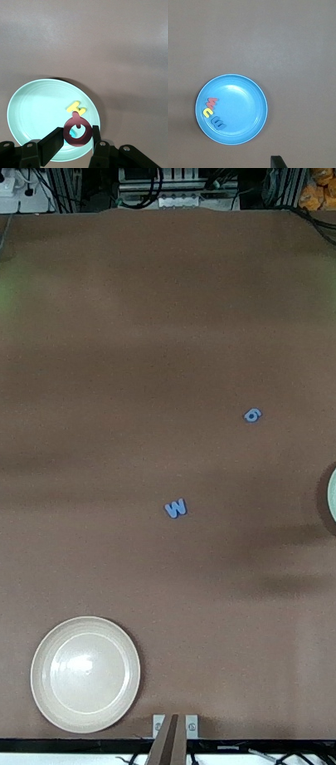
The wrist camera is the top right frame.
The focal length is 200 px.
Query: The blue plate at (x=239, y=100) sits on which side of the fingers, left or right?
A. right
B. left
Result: A
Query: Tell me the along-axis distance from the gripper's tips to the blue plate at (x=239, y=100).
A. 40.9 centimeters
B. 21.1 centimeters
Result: A
